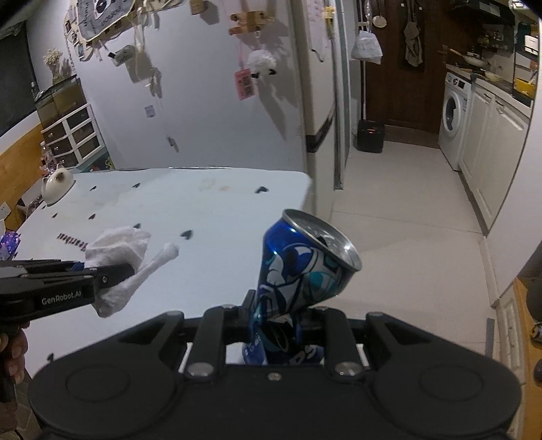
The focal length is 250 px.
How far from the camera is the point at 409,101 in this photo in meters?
2.222

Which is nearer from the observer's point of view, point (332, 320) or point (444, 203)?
point (332, 320)

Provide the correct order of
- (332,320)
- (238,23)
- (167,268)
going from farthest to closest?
(238,23) → (167,268) → (332,320)

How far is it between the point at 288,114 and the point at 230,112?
22.0cm

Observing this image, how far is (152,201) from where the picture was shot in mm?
603

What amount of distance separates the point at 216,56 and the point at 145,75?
0.364m

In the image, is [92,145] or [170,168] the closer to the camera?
[170,168]

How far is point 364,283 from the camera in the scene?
47.55 inches

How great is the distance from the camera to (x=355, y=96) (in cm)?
215.1

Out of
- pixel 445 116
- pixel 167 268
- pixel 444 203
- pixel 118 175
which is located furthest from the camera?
pixel 445 116

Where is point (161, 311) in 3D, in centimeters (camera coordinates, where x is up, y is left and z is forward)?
(-12.4, 18.7, 36.5)

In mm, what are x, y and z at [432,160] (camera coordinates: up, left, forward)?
(697, -1452, 1963)

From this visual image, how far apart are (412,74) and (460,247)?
194.8 centimetres

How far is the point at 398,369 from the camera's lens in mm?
52

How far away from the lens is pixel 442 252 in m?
1.250

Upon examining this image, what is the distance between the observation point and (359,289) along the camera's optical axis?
1.188m

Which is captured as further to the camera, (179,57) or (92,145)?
(92,145)

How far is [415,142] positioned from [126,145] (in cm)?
257.5

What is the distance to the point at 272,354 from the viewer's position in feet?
0.345

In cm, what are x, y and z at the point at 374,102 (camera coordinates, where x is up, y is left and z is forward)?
(148.0, -108.0, 237.8)

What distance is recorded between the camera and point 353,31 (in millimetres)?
1581

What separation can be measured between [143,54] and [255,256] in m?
0.959

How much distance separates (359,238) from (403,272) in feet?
1.100
